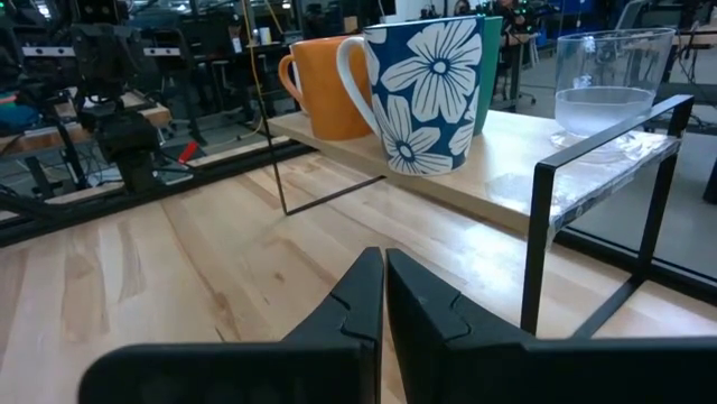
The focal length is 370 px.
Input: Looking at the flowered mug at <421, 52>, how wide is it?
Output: Approximately 10 centimeters.
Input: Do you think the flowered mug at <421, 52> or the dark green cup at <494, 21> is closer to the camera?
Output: the flowered mug
